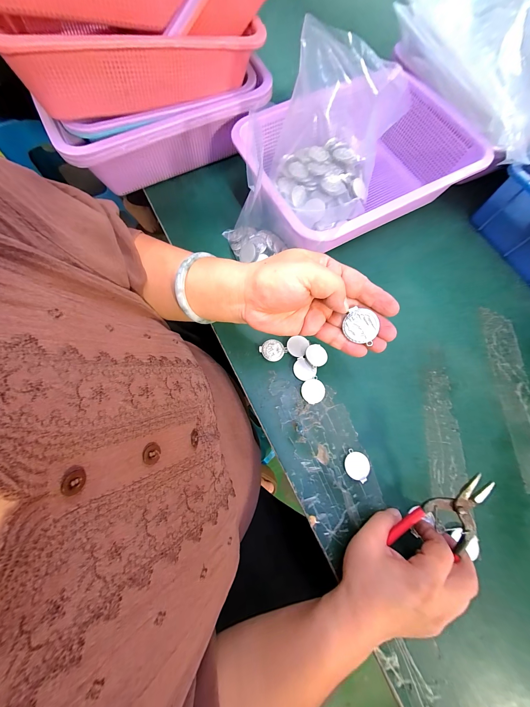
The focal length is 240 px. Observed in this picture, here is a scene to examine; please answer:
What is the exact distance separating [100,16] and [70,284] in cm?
30.6

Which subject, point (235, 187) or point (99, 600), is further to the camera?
point (235, 187)

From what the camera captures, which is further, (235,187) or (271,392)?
(235,187)

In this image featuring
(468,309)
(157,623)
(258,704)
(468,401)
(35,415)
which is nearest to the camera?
(35,415)

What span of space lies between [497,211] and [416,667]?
1.812ft

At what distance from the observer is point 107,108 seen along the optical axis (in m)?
0.30

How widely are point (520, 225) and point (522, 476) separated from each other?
1.074 ft

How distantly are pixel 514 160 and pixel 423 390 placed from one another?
1.016 feet

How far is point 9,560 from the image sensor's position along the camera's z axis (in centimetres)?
10.8

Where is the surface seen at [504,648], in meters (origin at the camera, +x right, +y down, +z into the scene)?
(0.234, 0.289, 0.238)

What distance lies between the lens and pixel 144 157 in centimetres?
33.5

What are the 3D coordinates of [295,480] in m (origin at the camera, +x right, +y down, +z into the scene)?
(0.035, 0.146, 0.279)

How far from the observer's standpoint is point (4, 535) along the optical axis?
0.11 m

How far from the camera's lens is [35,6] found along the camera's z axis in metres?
0.22

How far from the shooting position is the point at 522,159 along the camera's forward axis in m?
0.31

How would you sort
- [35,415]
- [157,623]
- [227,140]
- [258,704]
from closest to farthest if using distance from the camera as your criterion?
[35,415] < [157,623] < [258,704] < [227,140]

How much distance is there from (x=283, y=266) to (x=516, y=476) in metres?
0.36

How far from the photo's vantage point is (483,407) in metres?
0.31

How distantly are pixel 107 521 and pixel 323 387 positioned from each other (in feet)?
0.78

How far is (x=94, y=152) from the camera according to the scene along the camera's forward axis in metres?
0.30

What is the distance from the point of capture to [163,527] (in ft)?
0.54

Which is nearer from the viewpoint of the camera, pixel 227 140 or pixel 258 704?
pixel 258 704

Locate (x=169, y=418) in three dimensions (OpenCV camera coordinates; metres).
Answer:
(-0.072, 0.049, 0.183)
